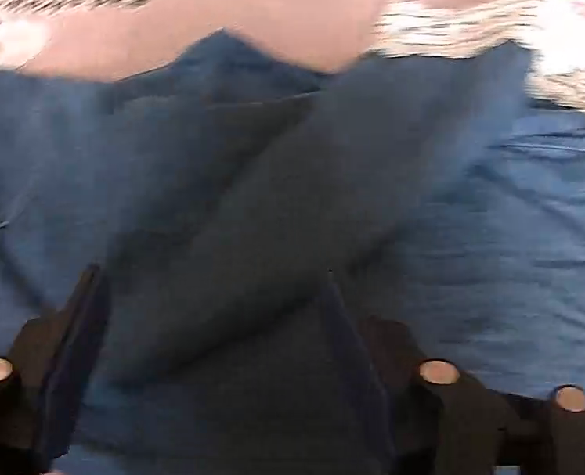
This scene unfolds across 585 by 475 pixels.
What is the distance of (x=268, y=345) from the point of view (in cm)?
16.1

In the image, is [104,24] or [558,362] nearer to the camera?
[558,362]

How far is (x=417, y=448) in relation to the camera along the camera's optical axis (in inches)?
2.79

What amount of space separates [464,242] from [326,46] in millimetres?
163

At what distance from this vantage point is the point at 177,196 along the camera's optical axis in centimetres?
19.3

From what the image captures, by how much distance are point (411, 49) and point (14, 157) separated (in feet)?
0.74

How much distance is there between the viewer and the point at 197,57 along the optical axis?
0.25m

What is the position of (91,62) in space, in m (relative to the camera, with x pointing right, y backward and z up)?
(-0.133, -0.284, 0.115)

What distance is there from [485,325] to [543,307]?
0.03 meters

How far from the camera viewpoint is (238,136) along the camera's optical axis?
201 millimetres

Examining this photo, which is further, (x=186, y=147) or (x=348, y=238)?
(x=186, y=147)

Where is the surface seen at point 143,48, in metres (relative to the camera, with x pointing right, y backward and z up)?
(-0.097, -0.289, 0.124)

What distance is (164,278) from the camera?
0.572 ft

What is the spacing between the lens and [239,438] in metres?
0.15

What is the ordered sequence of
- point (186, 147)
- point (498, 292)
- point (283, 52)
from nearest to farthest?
point (498, 292) < point (186, 147) < point (283, 52)

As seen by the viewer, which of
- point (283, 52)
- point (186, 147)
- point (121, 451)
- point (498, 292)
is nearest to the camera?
point (121, 451)

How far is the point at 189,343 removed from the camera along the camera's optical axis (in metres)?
0.16

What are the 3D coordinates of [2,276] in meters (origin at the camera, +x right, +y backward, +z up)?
(-0.118, -0.173, -0.020)

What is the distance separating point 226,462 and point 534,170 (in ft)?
0.55

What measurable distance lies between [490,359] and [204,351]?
3.85 inches

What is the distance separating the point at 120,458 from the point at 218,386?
42 mm

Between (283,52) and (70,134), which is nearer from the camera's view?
(70,134)

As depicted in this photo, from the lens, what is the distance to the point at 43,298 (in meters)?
0.17
